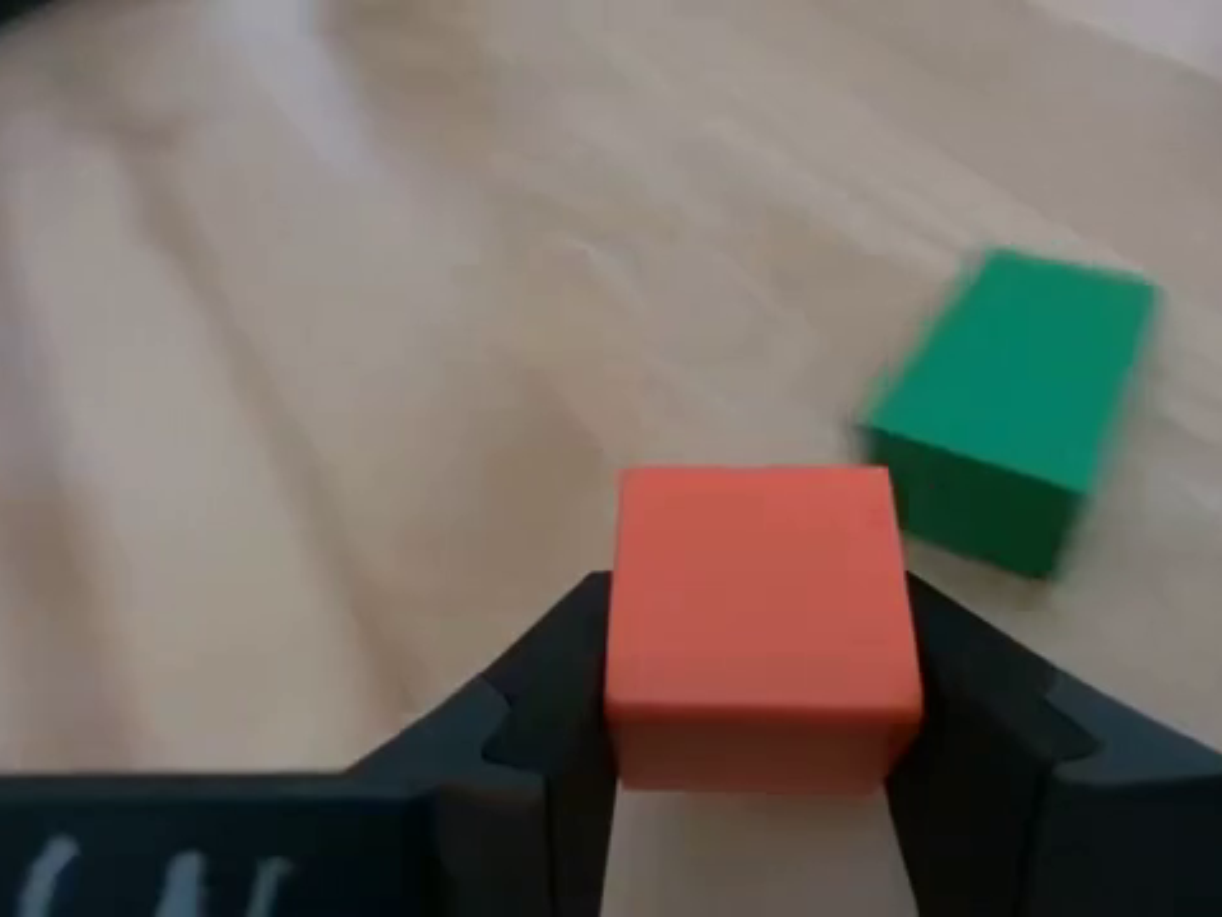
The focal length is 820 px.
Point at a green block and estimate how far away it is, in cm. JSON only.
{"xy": [1014, 403], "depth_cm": 11.2}
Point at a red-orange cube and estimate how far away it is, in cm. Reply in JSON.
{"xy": [752, 620], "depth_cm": 8.0}
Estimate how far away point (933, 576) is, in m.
0.122
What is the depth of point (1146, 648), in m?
0.110
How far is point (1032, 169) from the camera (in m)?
0.157
